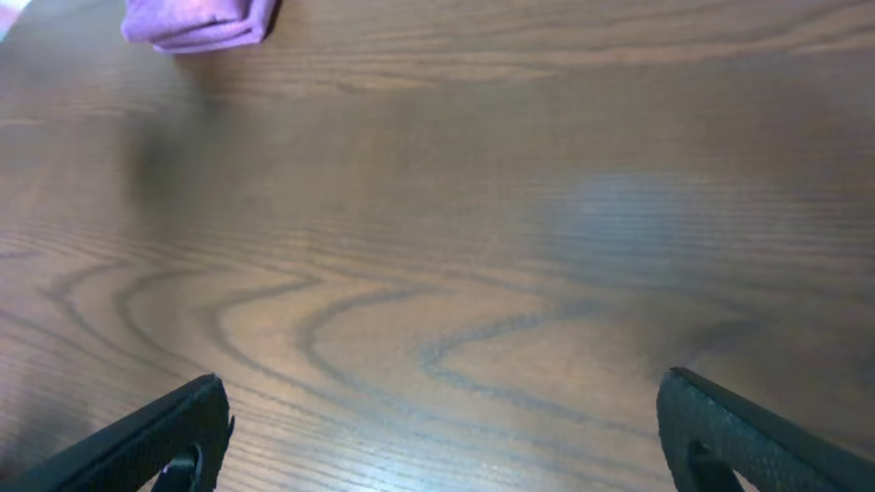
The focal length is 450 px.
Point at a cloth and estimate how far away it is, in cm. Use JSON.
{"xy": [189, 26], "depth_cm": 47.8}
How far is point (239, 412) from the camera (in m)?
0.313
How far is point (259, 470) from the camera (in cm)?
29.0
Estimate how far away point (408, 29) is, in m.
0.415
